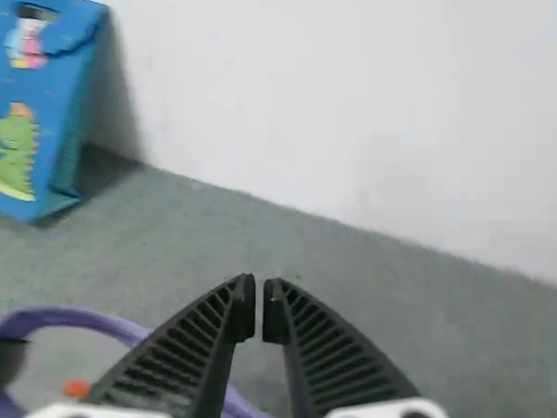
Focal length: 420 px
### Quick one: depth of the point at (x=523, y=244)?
42.8 cm

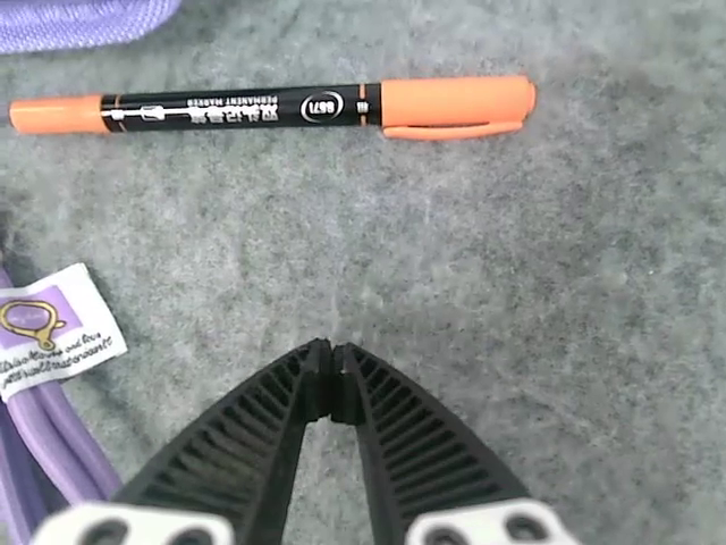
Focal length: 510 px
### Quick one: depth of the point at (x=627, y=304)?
13.9 cm

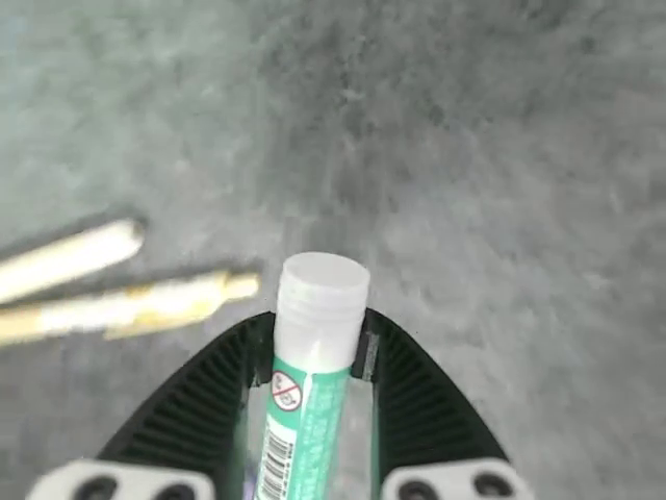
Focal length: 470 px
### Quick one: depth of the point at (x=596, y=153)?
14.4 cm

